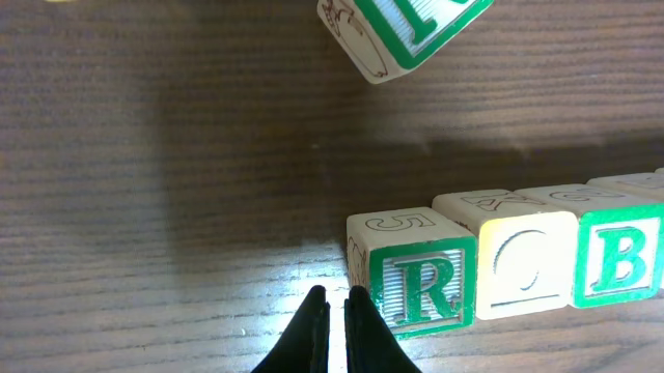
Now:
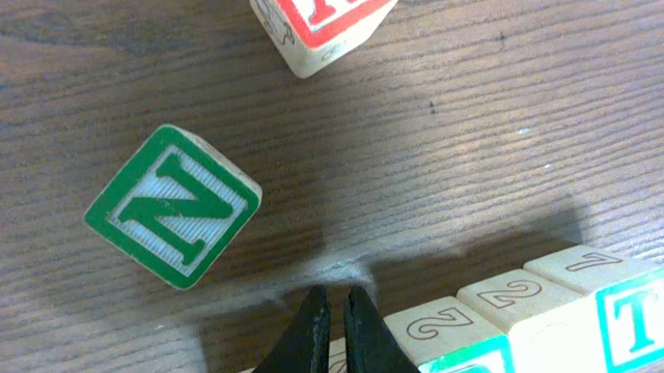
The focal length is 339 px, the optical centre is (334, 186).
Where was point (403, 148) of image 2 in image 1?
[579, 17]
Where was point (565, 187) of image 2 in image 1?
out of view
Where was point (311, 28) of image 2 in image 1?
out of view
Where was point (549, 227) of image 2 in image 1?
out of view
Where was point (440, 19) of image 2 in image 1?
out of view
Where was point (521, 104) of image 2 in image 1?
out of view
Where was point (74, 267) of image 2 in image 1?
[248, 64]
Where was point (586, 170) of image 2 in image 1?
out of view
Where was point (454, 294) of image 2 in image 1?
[584, 183]
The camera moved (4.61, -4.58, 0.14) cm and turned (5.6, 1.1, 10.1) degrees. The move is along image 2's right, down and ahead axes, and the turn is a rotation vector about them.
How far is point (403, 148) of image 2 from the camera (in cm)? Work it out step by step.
In image 1: (579, 17)
Lens distortion: small
With the camera's turn undone = (579, 17) rotated by (-5.6, -1.1, -10.1) degrees = (530, 22)
Parallax in x = 530 - 403 = 127 px
Pixels from centre = 530 - 334 = 196 px
Depth = (focal length · move right - pixels from centre · move ahead) / parallax = (339 · 4.61 - 196 · 0.14) / 127 = (1562.79 - 27.44) / 127 = 1535.35 / 127 = 12.1 cm
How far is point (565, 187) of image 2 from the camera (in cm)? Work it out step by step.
In image 1: out of view, so can't triangulate
Estimated depth ≈ 13.3 cm
